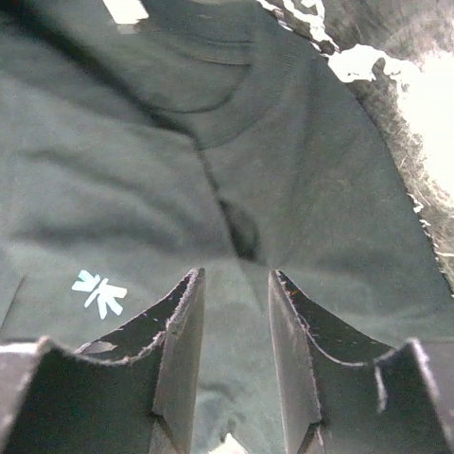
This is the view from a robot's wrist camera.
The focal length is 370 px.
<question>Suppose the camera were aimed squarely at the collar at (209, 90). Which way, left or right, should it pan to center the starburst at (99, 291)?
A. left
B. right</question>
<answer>A</answer>
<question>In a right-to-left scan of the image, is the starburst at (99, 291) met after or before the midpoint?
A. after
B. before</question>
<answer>A</answer>
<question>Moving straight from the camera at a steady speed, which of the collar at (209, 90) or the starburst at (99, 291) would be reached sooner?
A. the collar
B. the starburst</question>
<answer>A</answer>
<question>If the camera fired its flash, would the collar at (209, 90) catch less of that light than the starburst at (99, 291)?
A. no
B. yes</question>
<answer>A</answer>
